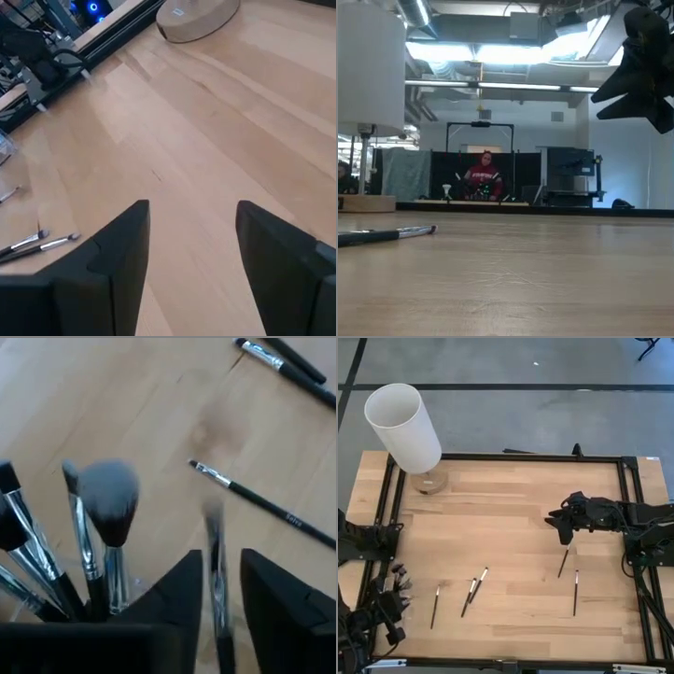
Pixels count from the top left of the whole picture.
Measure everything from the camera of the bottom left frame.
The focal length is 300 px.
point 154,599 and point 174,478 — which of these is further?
point 174,478

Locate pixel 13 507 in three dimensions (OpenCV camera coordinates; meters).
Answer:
(-0.060, 0.001, 0.121)

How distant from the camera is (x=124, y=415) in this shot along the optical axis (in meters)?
0.261

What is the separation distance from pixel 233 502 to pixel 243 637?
3.50 inches

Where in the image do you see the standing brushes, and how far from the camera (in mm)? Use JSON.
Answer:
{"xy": [107, 506], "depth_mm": 96}

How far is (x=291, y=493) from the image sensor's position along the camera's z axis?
20.8cm

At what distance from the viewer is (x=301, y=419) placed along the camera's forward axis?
22.6cm

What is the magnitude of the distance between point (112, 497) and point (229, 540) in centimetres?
12.8

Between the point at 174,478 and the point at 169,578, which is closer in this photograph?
the point at 169,578

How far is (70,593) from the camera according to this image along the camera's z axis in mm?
135

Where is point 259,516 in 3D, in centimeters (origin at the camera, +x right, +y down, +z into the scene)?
(6.4, 0.8, 20.7)

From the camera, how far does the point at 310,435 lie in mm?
220

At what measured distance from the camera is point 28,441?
272mm

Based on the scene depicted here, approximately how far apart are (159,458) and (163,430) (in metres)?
0.026

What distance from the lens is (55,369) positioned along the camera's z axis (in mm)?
296

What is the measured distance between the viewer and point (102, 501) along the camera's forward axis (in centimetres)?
9.6

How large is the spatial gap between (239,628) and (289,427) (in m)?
0.151

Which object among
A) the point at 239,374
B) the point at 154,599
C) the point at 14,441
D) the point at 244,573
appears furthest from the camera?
the point at 14,441
